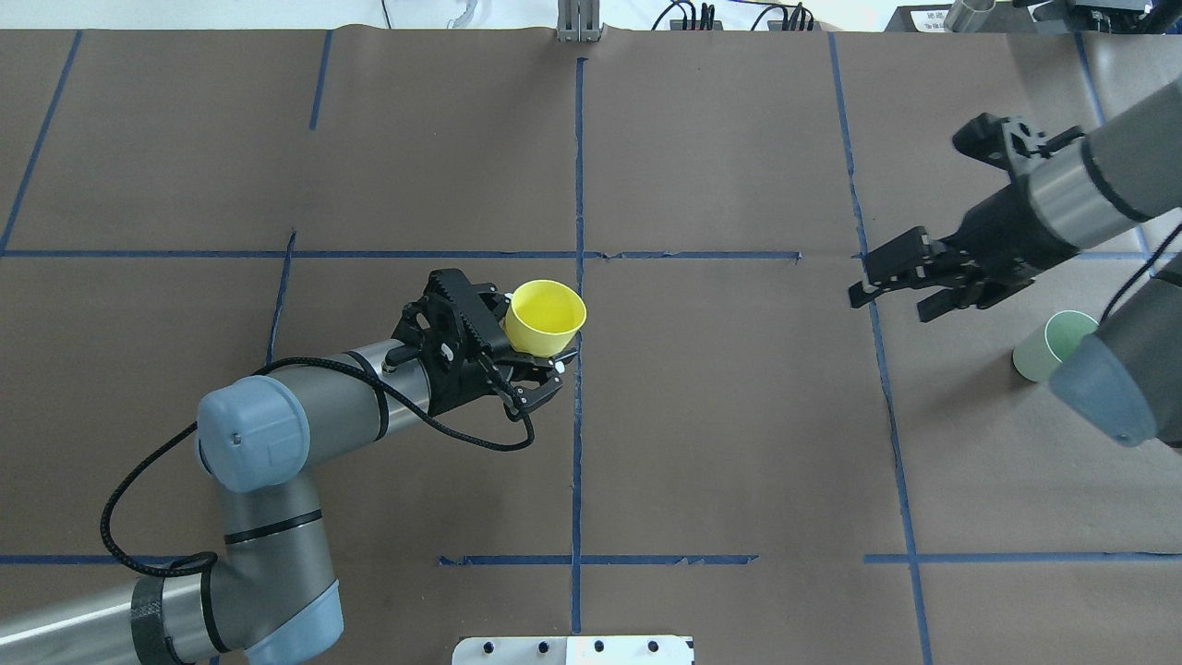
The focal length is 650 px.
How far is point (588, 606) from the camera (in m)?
0.737
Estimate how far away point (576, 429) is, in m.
0.810
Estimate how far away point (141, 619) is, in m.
0.479
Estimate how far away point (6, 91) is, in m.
0.981
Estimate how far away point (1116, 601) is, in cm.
74.7
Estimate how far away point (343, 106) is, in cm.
97.6
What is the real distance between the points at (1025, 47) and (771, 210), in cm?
52.4
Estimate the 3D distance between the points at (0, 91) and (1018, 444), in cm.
152.8
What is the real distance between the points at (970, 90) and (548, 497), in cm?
88.5
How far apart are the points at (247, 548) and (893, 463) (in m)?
0.703
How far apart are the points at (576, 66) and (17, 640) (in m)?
0.927
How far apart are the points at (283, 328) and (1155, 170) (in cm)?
89.5
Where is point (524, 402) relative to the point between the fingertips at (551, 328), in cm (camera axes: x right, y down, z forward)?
-1.8, 6.7, -9.0
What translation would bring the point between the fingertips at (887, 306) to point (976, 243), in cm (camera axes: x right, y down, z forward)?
1.6, -4.6, -12.0
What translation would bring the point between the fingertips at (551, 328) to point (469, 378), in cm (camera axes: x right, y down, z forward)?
-6.3, 4.3, -12.1
